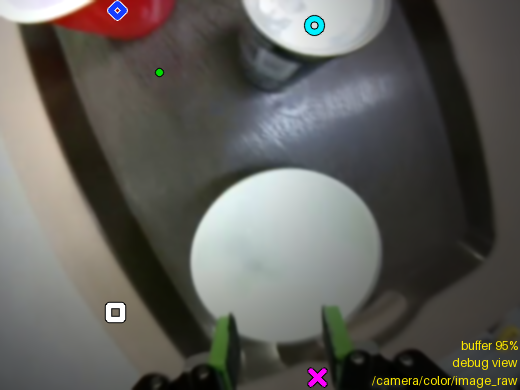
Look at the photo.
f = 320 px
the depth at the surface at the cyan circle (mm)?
The surface at the cyan circle sits 96 millimetres from the camera.
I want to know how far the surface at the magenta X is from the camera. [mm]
The photo places the surface at the magenta X at a depth of 274 millimetres.
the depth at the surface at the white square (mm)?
The distance between the camera and the surface at the white square comes out to 239 millimetres.
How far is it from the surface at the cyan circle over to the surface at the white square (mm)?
The 3D distance between the surface at the cyan circle and the surface at the white square comes to 253 millimetres.
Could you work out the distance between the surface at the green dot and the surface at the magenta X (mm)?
The estimated distance from the surface at the magenta X to the surface at the green dot is 298 millimetres.
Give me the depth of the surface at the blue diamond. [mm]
The depth at the surface at the blue diamond is 122 millimetres.
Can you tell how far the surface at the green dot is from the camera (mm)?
The depth of the surface at the green dot is 201 millimetres.
